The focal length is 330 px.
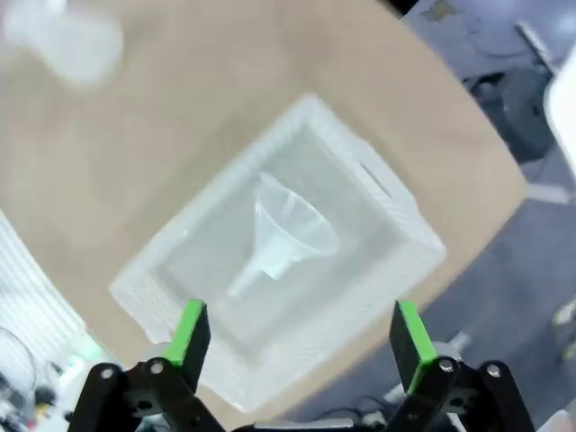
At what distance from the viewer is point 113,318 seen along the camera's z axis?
0.39 meters

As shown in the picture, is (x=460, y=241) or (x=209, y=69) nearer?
(x=209, y=69)

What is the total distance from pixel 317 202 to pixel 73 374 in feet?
1.84

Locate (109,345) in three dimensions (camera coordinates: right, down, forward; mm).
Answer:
(-256, 173, 390)

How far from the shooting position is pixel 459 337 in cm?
138.6

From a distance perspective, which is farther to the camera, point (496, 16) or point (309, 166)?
point (496, 16)

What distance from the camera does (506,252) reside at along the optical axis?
52.27 inches

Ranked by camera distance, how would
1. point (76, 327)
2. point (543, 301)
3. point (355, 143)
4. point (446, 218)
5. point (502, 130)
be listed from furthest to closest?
1. point (543, 301)
2. point (502, 130)
3. point (76, 327)
4. point (446, 218)
5. point (355, 143)

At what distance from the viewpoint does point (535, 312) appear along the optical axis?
1383 mm

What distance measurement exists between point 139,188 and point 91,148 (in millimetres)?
90

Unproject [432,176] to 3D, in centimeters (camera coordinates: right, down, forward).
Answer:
(17.6, -5.7, 37.5)

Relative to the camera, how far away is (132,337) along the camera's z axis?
390 mm

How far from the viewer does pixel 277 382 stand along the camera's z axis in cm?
34.7

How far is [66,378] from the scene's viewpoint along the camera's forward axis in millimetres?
460

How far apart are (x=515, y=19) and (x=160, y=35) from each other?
6.106ft

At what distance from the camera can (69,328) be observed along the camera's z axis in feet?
1.74

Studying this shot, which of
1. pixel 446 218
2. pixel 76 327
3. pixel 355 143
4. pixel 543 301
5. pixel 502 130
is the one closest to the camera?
pixel 355 143

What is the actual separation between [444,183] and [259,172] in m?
0.23

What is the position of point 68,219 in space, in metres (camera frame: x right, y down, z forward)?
(-0.296, -0.005, 0.366)

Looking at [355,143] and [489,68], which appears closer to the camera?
[355,143]

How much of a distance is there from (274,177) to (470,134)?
260 millimetres

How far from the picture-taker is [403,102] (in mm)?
363

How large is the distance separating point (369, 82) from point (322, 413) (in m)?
1.63
